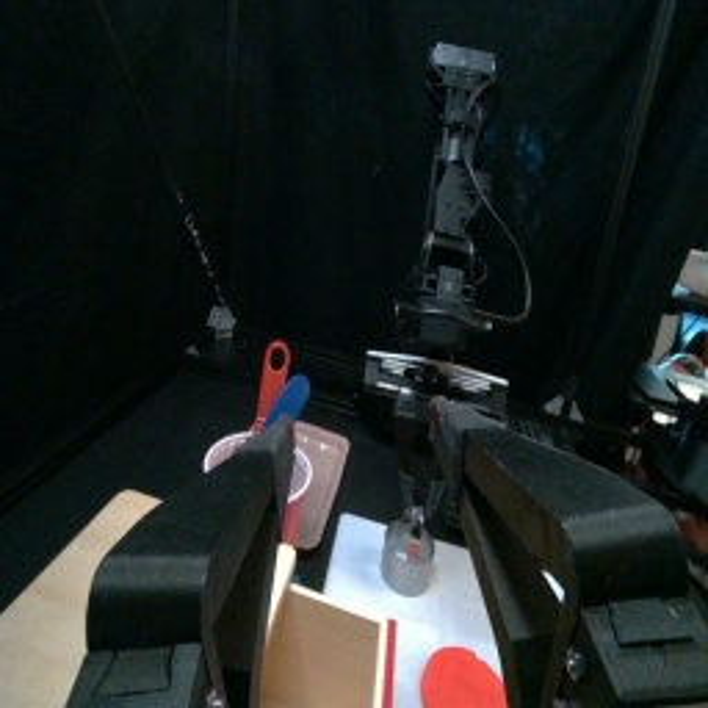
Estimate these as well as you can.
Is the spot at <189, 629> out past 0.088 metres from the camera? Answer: Nope
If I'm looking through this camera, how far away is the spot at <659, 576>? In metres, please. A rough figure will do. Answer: Its depth is about 0.06 metres.
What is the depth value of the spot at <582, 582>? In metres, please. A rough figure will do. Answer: It's 0.06 metres away.
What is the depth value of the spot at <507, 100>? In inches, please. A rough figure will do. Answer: Close to 31 inches.
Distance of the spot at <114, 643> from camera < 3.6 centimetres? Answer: Nope
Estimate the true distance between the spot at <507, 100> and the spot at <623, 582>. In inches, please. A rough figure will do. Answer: 33 inches or so.
